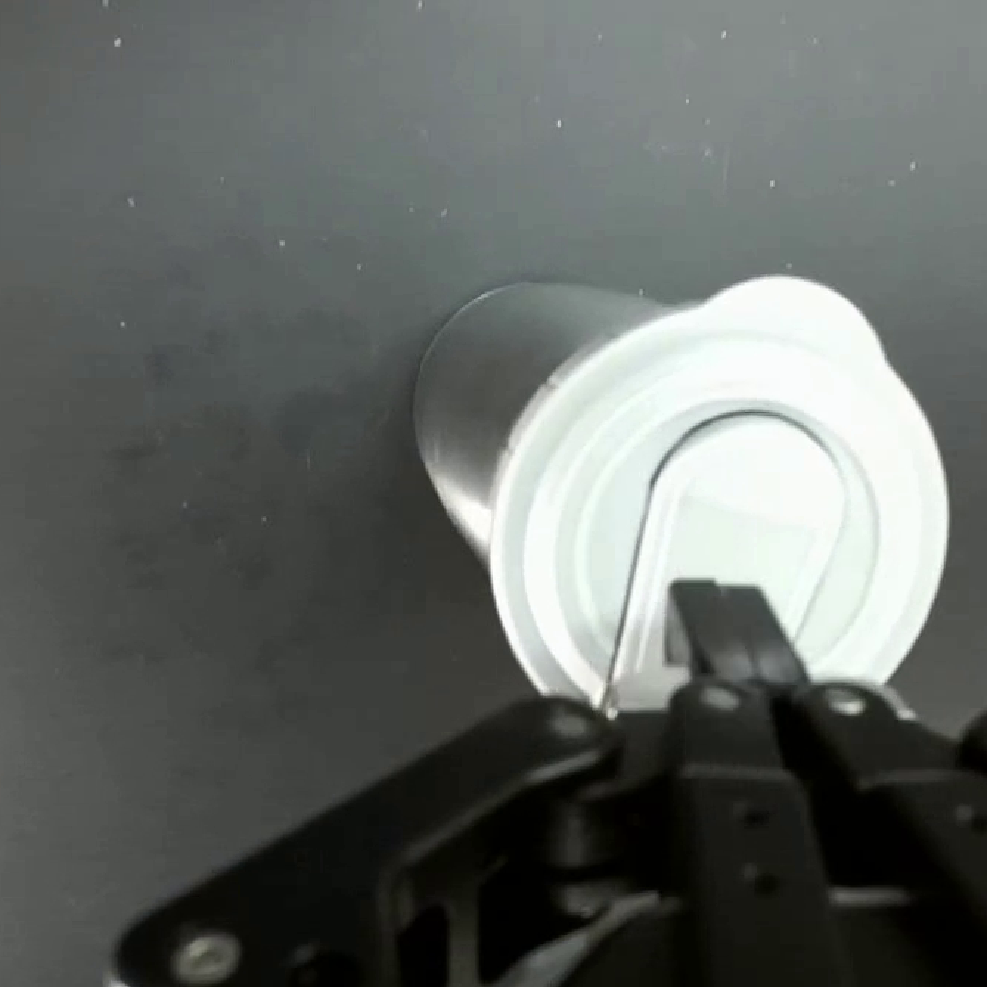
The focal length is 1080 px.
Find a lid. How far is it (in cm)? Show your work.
Location: (728, 437)
Edges: (495, 500), (942, 472)
Apparent size = sqrt((942 - 495)**2 + (500 - 472)**2) = 448 px
True size ~ 8.6 cm
Depth = focal length * true size / apparent size = 1080 * 8.6 / 448 = 20.7 cm
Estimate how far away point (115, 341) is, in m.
0.40
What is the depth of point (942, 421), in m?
0.46
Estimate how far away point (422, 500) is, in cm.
43.4
